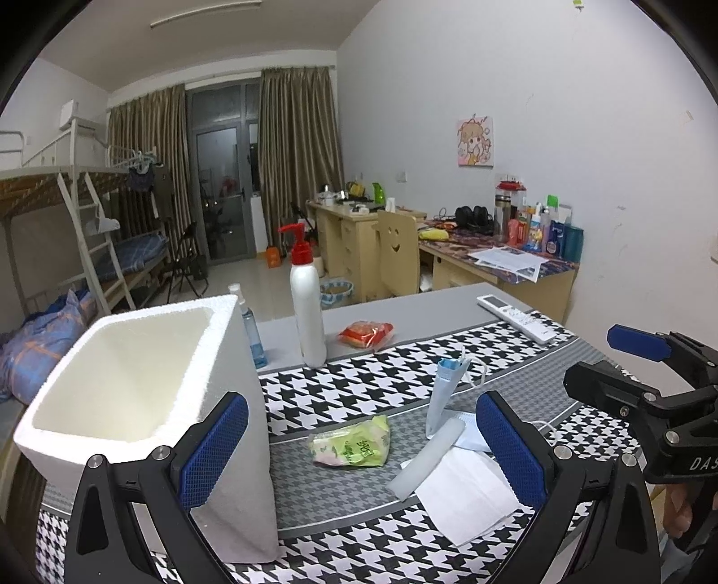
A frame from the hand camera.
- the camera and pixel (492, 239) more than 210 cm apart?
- No
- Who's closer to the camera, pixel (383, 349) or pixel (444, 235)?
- Pixel (383, 349) is nearer the lens.
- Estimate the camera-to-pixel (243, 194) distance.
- It's roughly 327.9 cm from the lens.
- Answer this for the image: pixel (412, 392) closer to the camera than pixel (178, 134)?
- Yes
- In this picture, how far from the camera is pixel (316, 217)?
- The depth is 296.1 cm.
